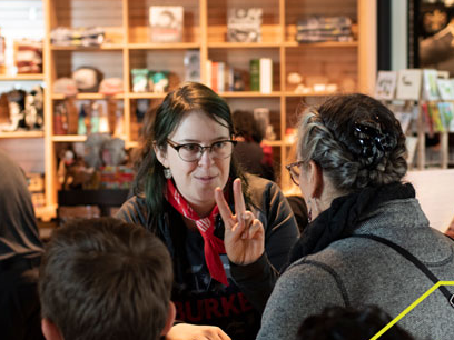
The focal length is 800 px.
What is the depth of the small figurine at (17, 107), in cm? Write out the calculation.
Endpoints: (16, 89), (16, 130)
Physical span ≈ 35.1 cm
Span in pixels = 130 - 89 = 41 px
Distance from the camera = focal length × physical span / span in pixels = 800 × 35.1 / 41 = 684.9 cm
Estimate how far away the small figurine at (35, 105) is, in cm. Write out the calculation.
Endpoints: (34, 87), (34, 129)
Physical span ≈ 36.1 cm
Span in pixels = 129 - 87 = 42 px
Distance from the camera = focal length × physical span / span in pixels = 800 × 36.1 / 42 = 687.6 cm
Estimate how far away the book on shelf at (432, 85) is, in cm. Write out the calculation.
Endpoints: (431, 69), (431, 101)
Physical span ≈ 18.5 cm
Span in pixels = 101 - 69 = 32 px
Distance from the camera = focal length × physical span / span in pixels = 800 × 18.5 / 32 = 462.5 cm
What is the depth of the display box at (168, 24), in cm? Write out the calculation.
Endpoints: (166, 5), (166, 42)
Physical span ≈ 31.5 cm
Span in pixels = 42 - 5 = 37 px
Distance from the camera = focal length × physical span / span in pixels = 800 × 31.5 / 37 = 681.1 cm
